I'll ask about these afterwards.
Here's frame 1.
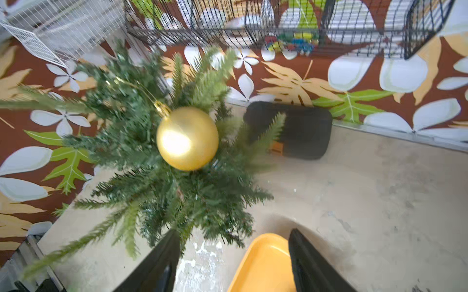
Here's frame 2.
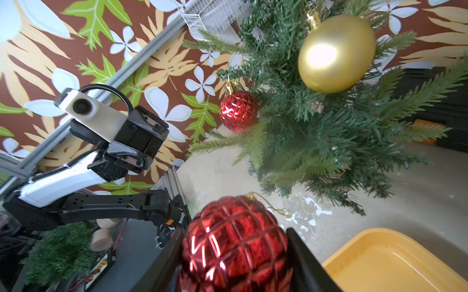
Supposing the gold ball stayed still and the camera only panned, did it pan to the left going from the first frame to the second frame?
yes
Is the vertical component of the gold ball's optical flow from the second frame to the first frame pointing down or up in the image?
down
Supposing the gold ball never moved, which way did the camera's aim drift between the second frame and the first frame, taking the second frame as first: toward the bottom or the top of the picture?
the top
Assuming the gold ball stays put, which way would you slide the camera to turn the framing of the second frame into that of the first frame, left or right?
right
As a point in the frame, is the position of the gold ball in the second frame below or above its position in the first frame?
above
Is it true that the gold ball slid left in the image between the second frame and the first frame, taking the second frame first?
yes
